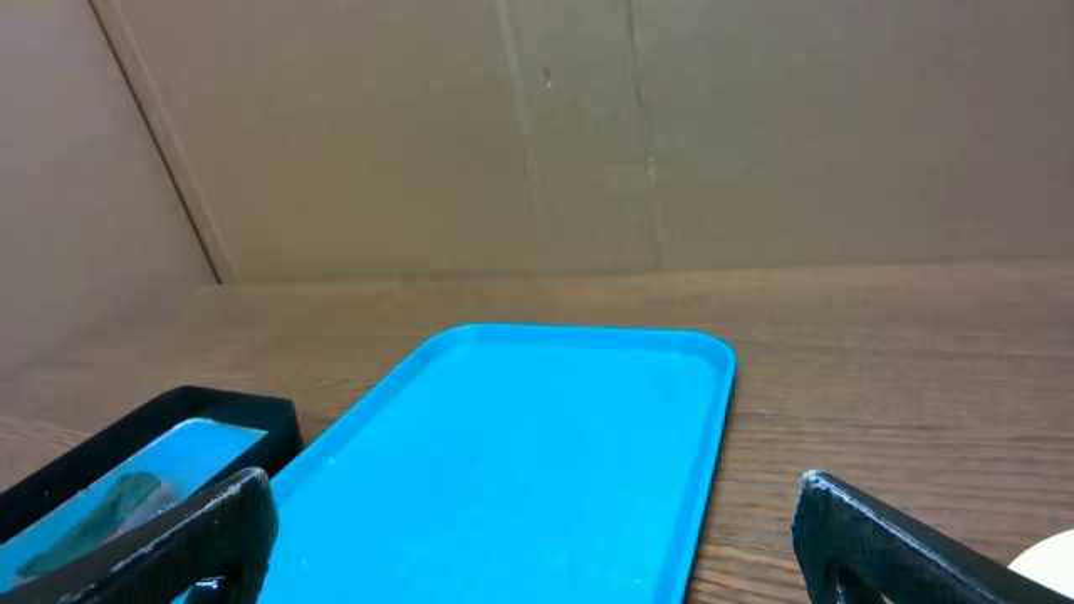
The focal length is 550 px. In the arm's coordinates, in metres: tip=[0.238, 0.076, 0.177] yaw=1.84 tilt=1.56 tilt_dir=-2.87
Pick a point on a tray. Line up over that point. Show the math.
Tray: at (537, 438)
Where the gripper would land: below the image
Gap right in the image: about -0.035 m
Gap up in the image: about 0.245 m
Image right, in the arm's axes = (cos(yaw), sin(yaw)) = (cos(1.84), sin(1.84)) = (-0.266, 0.964)
Image up, in the arm's axes = (-sin(yaw), cos(yaw)) = (-0.964, -0.266)
Move = gap right * image right + gap up * image up = -0.035 * (-0.266, 0.964) + 0.245 * (-0.964, -0.266) = (-0.227, -0.099) m
Goal = tip + move = (0.238, 0.076) + (-0.227, -0.099) = (0.011, -0.023) m
Distance to move = sqrt((-0.227)^2 + (-0.099)^2) = 0.248 m
Already lined up (within 0.02 m)? 0.248 >= 0.02, so no
